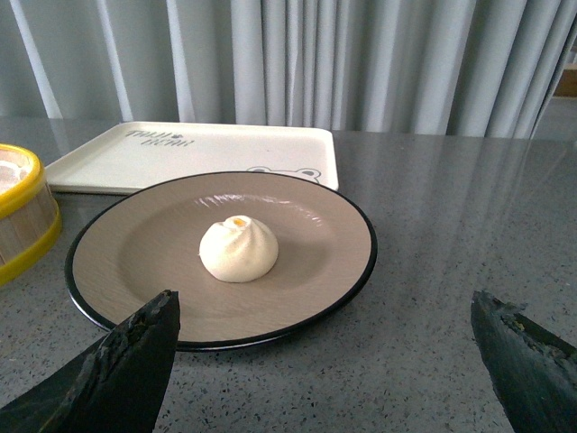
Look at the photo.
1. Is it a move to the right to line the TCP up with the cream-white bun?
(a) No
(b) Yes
a
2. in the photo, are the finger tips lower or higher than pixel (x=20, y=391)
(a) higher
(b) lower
a
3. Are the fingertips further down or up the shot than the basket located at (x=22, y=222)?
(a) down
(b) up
a
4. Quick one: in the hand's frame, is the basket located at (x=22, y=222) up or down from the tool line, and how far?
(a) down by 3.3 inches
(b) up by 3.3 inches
a
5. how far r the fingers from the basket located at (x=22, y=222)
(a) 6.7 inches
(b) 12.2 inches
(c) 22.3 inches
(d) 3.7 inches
b
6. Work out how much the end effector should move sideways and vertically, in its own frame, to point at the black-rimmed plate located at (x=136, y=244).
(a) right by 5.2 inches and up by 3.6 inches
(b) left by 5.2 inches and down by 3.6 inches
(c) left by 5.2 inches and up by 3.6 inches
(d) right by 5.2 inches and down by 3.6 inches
b
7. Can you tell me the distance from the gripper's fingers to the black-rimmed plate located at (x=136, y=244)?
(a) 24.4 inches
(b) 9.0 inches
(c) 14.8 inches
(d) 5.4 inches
b
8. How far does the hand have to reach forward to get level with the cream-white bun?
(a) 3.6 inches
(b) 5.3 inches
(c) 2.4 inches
b
